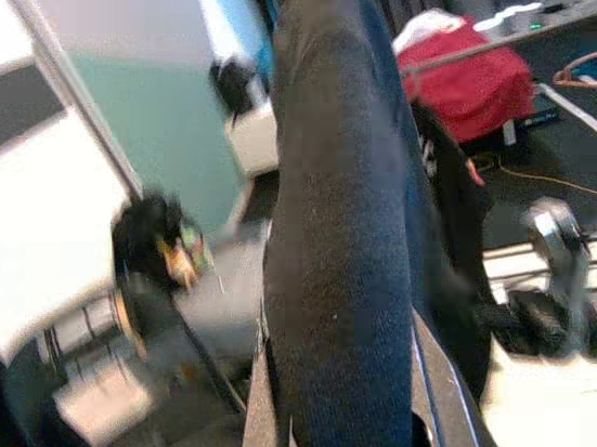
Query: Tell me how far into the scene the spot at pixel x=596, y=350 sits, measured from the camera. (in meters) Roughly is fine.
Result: 0.41 meters
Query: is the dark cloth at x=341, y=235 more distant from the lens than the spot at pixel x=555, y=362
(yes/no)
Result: no
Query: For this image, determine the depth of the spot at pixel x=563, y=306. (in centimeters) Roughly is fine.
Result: 41 centimeters
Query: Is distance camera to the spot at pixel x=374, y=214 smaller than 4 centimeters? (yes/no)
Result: no
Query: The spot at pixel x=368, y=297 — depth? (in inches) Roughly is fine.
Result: 3 inches
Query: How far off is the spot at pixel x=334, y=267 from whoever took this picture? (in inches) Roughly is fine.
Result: 3 inches
